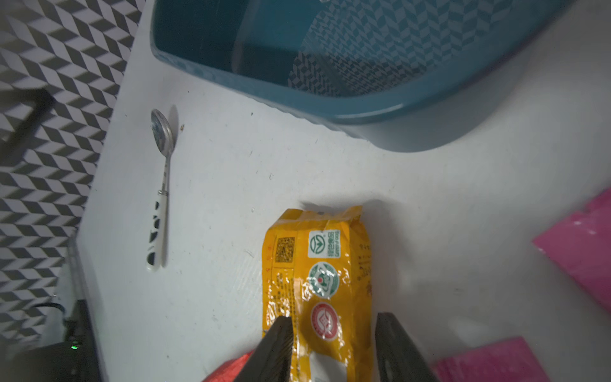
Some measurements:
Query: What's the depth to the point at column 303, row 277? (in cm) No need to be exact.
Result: It's 10 centimetres away.
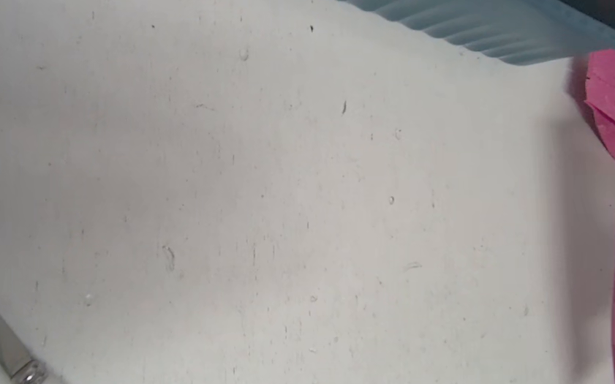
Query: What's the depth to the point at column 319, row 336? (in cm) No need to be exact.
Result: It's 21 centimetres away.
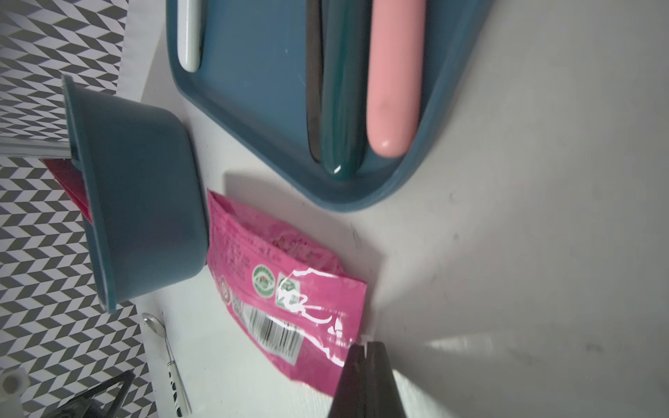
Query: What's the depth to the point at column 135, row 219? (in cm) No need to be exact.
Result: It's 16 centimetres away.
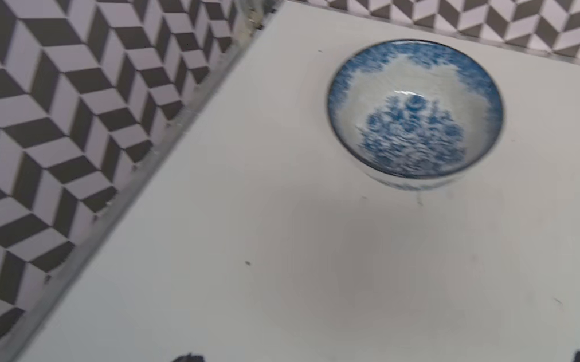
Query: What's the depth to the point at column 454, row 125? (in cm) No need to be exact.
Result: It's 31 centimetres away.
